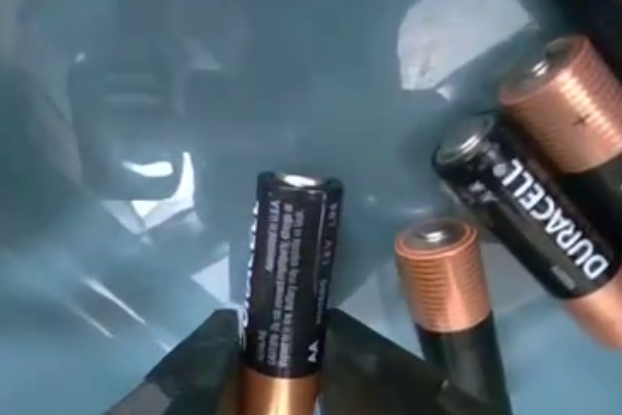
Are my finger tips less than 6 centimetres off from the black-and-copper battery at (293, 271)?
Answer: Yes
